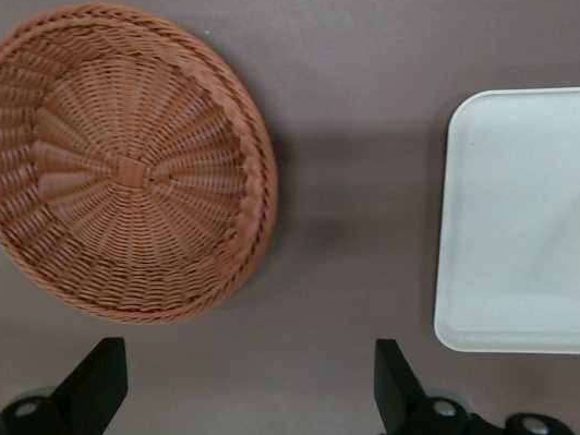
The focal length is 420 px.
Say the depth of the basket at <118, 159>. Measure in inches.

I'd say 16.0 inches.

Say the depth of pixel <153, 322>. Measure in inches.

I'd say 16.6 inches.

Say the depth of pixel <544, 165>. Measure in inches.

I'd say 15.1 inches.

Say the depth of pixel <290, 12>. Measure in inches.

I'd say 14.2 inches.

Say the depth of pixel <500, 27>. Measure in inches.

I'd say 13.7 inches.

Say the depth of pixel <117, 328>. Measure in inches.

I'd say 19.5 inches.

